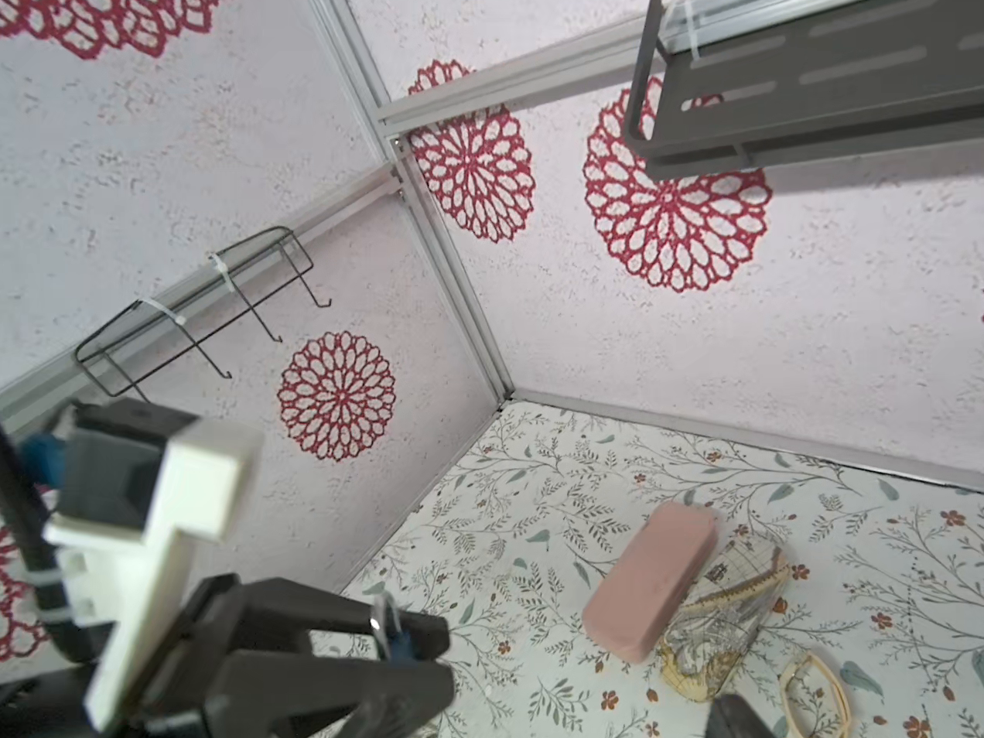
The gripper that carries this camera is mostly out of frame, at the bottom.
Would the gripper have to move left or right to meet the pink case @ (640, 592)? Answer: right
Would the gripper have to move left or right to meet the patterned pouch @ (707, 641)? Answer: right
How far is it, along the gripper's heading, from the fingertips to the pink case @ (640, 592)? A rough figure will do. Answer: about 32cm
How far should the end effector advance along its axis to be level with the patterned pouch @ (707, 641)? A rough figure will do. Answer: about 26cm
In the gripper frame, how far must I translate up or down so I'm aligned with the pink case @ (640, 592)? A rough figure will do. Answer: 27cm down
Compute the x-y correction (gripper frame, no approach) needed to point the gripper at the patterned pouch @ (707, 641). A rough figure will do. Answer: 13cm to the right, then 26cm down
